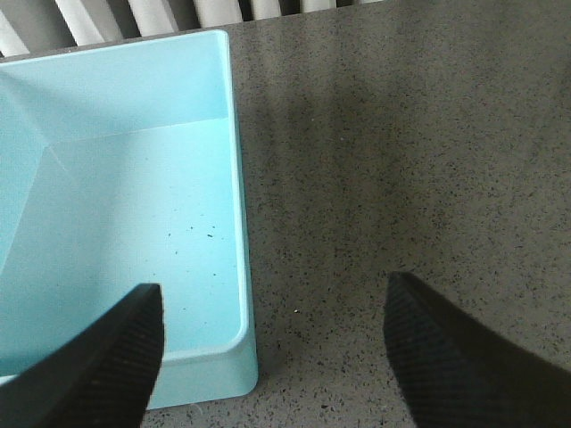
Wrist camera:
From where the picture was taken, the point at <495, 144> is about 16.9 in away.
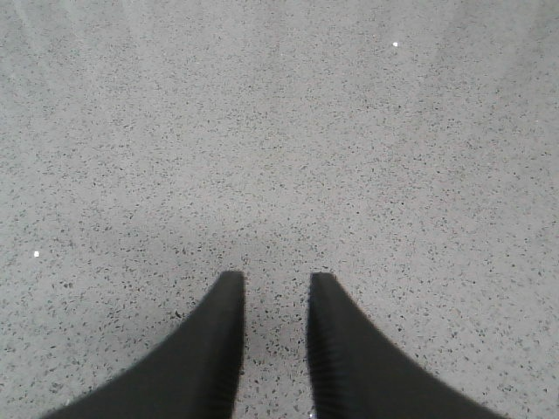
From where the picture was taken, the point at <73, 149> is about 15.3 in away.
